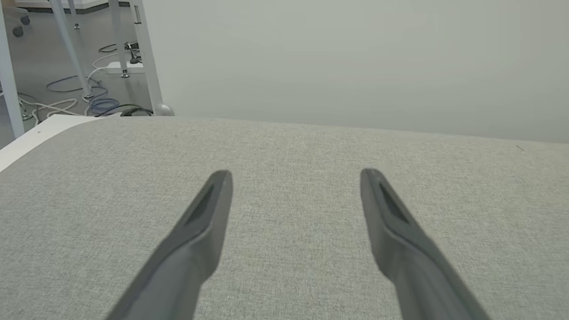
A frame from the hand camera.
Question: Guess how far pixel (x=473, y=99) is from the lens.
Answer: about 62.4 cm

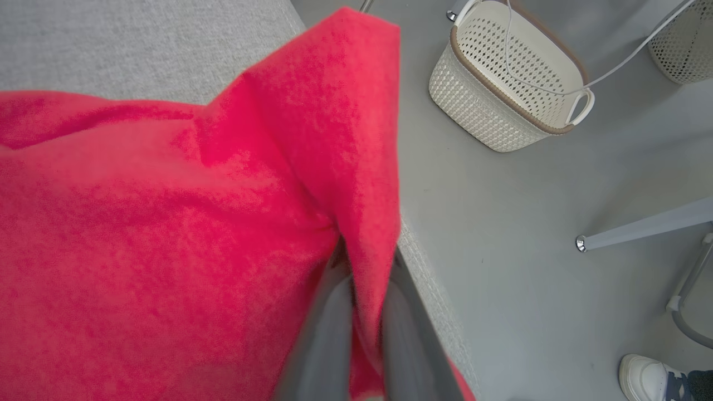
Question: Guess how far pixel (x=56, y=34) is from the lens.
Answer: about 12.7 cm

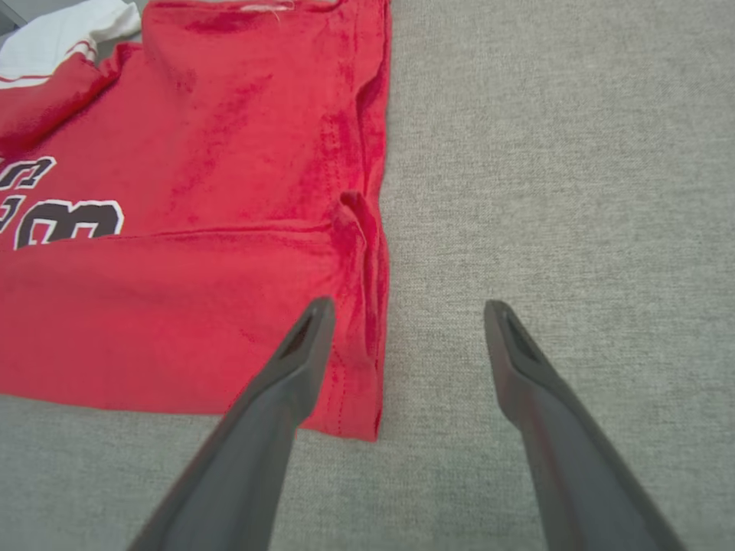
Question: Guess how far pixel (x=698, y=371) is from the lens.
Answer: about 11.8 cm

